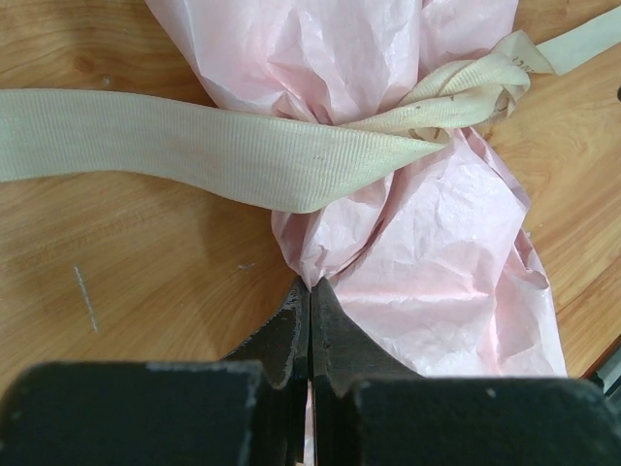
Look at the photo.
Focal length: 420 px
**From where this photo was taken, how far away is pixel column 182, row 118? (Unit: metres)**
0.114 metres

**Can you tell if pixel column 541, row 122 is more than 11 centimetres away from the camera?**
Yes

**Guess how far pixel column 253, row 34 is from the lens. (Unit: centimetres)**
10.6 centimetres

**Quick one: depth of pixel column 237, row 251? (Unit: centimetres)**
16.0 centimetres

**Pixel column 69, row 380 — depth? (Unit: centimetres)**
3.3 centimetres

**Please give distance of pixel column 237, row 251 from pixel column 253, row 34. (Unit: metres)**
0.080 metres

